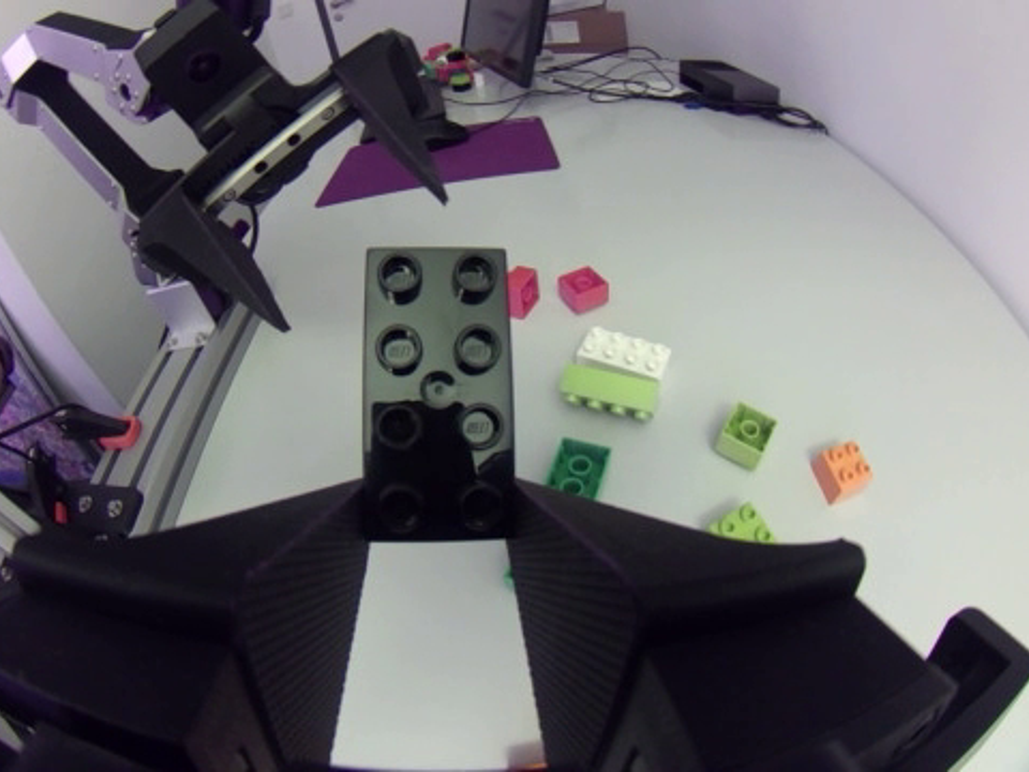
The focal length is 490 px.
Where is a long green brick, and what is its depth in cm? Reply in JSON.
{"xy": [601, 389], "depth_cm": 29.7}
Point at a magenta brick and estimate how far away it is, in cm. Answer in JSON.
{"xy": [582, 281], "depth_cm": 39.1}
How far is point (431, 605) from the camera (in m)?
0.249
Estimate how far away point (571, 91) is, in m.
0.882
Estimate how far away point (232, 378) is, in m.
0.423
